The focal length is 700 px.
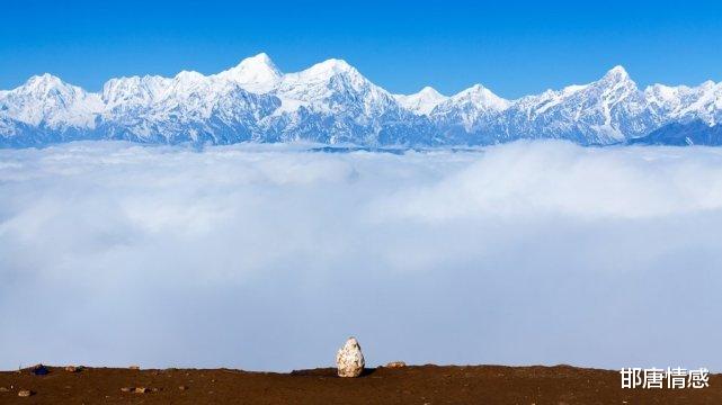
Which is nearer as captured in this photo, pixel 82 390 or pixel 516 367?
pixel 82 390

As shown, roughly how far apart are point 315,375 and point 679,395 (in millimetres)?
20794

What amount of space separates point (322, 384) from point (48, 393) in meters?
14.4

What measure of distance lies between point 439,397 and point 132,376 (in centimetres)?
1767

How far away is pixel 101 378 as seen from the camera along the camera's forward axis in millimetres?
39562

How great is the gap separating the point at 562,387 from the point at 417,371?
28.2ft

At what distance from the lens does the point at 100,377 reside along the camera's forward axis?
39.8 meters

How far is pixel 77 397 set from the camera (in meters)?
35.6

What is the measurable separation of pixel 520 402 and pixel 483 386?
3.38 metres

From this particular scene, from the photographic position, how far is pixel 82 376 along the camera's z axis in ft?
131

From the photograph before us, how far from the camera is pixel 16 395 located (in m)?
35.7

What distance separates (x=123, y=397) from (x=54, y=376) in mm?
6672

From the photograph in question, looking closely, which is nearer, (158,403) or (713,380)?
(158,403)

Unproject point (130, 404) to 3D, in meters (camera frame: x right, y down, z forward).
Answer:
(-11.40, 9.98, 34.47)

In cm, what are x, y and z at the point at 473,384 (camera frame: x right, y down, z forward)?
(638, 1030, 3953)

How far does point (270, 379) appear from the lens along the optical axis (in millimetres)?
39594

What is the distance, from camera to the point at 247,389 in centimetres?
3753

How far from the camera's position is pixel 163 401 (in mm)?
35219

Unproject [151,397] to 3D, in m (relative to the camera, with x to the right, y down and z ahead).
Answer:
(-10.74, 10.02, 35.78)

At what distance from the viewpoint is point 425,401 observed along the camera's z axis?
36.0m

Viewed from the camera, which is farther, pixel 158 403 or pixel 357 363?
pixel 357 363
